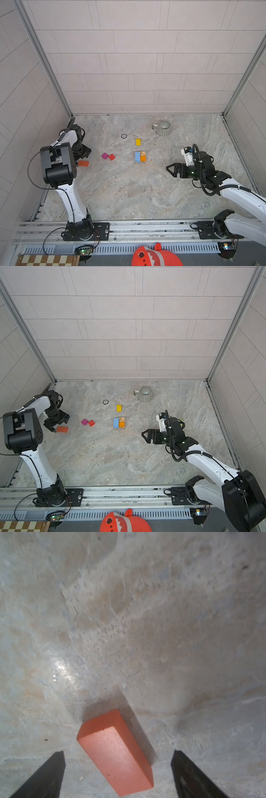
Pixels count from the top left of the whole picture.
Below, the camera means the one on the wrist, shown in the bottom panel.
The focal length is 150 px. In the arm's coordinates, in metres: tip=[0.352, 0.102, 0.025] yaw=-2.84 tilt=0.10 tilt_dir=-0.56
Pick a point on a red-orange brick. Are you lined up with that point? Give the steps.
Red-orange brick: pixel (115, 753)
Spot straight below the gripper: (117, 754)
Gap right in the image ≈ -0.002 m
Gap up in the image ≈ 0.001 m
Image right, in the arm's axes = (cos(yaw), sin(yaw)) = (cos(-2.84), sin(-2.84)) = (-0.955, -0.297)
Image up, in the arm's axes = (-sin(yaw), cos(yaw)) = (0.297, -0.955)
Move = gap right · image right + gap up · image up = -0.002 · (-0.955, -0.297) + 0.001 · (0.297, -0.955) = (0.002, 0.000) m
Target = tip + move = (0.352, 0.102) + (0.002, 0.000) = (0.354, 0.102) m
Distance to move = √(0.002² + 0.000²) = 0.002 m
Lined up (within 0.02 m)? 0.002 < 0.02, so yes
